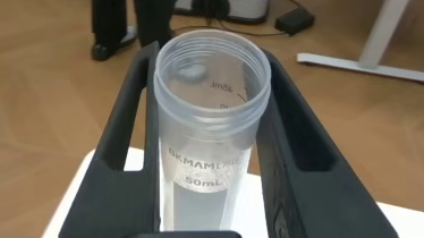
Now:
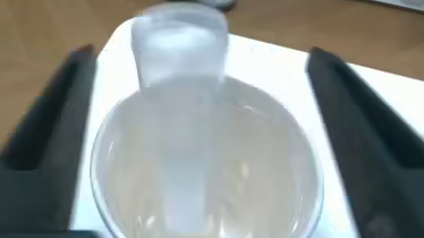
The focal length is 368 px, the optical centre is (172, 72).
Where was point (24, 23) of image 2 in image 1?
[11, 105]
